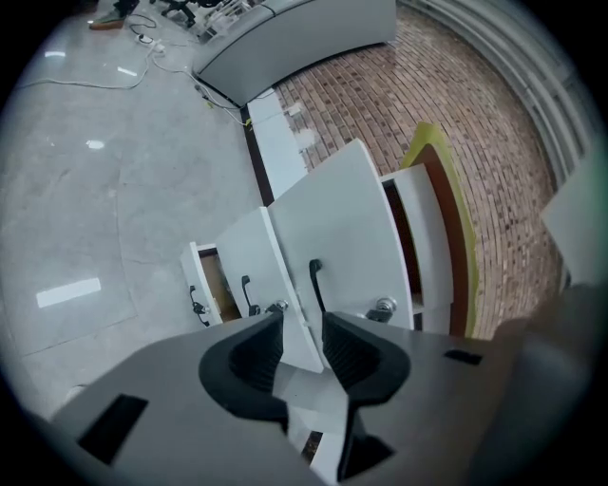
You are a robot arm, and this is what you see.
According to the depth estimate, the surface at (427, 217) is 9.6 in from the camera.
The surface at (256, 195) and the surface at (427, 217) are 36.5 in apart.
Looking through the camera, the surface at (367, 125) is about 27.3 in away.
